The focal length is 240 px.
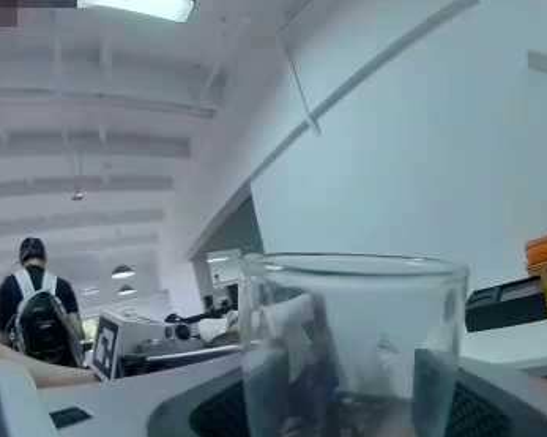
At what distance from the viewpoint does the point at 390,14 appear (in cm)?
99.1

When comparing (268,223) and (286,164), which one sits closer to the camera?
(286,164)

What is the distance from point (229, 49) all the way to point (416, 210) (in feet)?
6.962

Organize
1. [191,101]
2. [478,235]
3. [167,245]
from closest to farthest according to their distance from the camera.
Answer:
[478,235], [191,101], [167,245]

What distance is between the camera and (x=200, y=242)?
398.4cm

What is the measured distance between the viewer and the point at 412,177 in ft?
3.336

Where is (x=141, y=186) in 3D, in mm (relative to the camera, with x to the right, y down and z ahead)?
(-2584, -603, 4654)

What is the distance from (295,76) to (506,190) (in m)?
1.584

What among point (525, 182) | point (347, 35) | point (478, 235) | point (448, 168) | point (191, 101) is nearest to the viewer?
point (525, 182)

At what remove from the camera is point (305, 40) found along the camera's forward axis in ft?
5.178

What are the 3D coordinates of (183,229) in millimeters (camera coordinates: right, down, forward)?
(-1645, 191, 4486)

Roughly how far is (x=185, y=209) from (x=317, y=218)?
3250 millimetres

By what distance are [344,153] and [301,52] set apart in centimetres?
91.8

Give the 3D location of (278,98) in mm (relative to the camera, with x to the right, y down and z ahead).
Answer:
(-1, -963, 1857)

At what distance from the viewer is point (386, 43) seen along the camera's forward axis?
1028 mm

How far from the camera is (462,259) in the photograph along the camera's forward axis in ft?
2.670

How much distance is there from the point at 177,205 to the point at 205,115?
7.681ft

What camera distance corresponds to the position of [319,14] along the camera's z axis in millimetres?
1450

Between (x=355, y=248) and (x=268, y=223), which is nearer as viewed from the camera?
(x=355, y=248)

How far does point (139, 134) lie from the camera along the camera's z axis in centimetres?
344.2

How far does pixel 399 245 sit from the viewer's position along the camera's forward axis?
3.578 feet

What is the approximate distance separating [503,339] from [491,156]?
2.444ft

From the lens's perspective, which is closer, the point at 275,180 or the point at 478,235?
the point at 478,235
